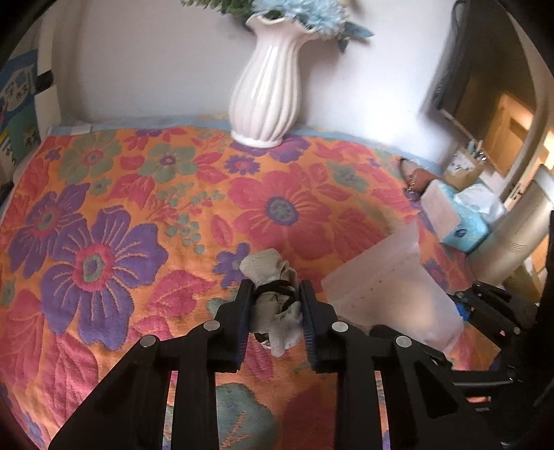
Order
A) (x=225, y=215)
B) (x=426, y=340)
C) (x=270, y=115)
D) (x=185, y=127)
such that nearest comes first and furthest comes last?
(x=426, y=340) → (x=225, y=215) → (x=270, y=115) → (x=185, y=127)

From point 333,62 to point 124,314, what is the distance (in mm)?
456

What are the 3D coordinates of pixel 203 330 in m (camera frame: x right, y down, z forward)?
(-0.028, 0.039, 0.073)

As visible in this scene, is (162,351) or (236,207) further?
(236,207)

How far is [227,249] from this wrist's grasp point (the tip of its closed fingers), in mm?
46

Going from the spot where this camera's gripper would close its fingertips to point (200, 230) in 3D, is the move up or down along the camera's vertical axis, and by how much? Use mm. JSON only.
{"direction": "up", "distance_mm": 35}

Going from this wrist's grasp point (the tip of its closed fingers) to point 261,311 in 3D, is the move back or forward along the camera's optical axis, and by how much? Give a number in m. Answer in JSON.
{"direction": "back", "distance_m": 0.031}

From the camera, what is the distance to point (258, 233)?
169mm

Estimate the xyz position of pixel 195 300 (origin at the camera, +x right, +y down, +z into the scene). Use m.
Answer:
(-0.050, 0.043, 0.121)

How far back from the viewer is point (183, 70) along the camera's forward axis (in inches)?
9.74

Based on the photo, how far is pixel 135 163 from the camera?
19.1cm

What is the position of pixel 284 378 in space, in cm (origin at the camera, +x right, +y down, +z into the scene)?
(0.6, 8.5, 10.1)

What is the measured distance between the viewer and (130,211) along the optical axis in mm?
150

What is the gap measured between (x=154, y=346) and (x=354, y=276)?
0.388 feet

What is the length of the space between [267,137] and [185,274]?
0.656 feet

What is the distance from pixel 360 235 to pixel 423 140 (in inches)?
20.92

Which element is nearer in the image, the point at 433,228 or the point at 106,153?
the point at 106,153

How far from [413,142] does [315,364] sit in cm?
63.8

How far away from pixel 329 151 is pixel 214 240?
0.236 metres

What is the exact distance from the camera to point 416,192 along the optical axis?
0.291 m

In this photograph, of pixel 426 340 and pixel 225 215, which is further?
pixel 225 215

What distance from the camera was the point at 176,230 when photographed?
0.152m

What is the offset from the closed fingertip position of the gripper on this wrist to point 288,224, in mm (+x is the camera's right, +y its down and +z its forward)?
(12, -41, 53)

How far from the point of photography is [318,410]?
9.0 cm

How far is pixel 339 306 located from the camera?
12.6cm

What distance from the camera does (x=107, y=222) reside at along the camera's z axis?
0.448ft

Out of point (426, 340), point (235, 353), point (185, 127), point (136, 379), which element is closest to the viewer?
point (136, 379)
